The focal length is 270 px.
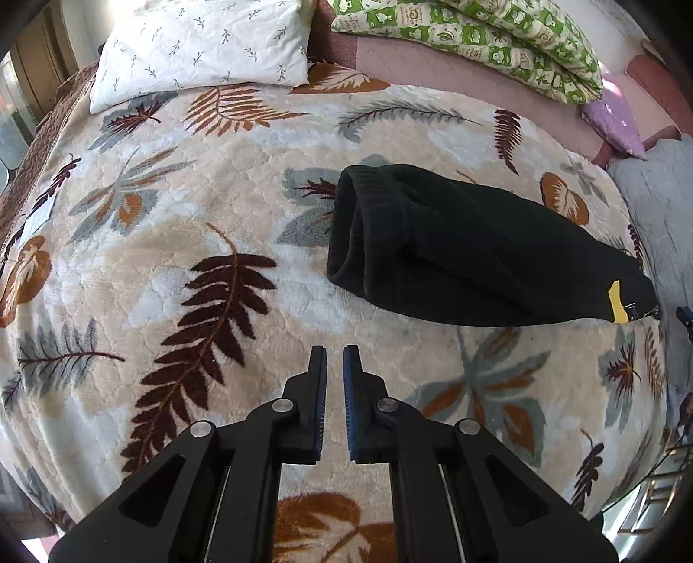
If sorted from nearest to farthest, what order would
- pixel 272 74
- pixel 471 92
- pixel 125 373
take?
pixel 125 373, pixel 272 74, pixel 471 92

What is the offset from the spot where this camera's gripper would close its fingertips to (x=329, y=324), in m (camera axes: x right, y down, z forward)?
(-0.003, -0.008, 0.046)

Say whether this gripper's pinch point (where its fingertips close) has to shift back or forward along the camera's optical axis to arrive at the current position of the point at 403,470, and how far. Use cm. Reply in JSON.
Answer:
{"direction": "back", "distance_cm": 8.1}

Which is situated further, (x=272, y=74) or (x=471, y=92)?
(x=471, y=92)

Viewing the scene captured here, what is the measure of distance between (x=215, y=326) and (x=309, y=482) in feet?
0.384

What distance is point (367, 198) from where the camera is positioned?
145mm

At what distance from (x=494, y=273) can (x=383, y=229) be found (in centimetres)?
9.1

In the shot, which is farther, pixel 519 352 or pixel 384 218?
pixel 519 352

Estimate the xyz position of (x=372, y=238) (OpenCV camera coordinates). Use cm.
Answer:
(2.1, -2.4, 14.1)

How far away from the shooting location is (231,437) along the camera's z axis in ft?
0.211

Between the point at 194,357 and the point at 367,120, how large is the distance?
317 mm

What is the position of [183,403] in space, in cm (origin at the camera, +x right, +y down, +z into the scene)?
(-9.6, 7.6, 13.8)

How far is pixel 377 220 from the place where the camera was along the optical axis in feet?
0.457

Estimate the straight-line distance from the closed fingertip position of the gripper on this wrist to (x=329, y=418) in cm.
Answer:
5.3

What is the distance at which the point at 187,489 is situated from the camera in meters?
0.040

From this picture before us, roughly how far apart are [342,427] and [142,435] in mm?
136

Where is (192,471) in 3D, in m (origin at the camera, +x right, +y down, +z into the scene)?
(-0.034, 0.045, 0.045)

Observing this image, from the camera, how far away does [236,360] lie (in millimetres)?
157

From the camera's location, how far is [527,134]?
0.351m

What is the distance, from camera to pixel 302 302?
0.592ft

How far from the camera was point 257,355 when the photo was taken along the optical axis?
6.37 inches

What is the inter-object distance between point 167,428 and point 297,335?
0.111 m

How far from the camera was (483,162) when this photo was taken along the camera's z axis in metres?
0.278

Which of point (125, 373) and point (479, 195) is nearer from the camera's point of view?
point (125, 373)

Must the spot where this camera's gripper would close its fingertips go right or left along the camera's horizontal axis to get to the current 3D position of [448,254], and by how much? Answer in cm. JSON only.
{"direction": "right", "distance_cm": 7.1}

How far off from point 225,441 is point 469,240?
170 mm

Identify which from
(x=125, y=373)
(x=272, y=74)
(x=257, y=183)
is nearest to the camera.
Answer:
(x=125, y=373)
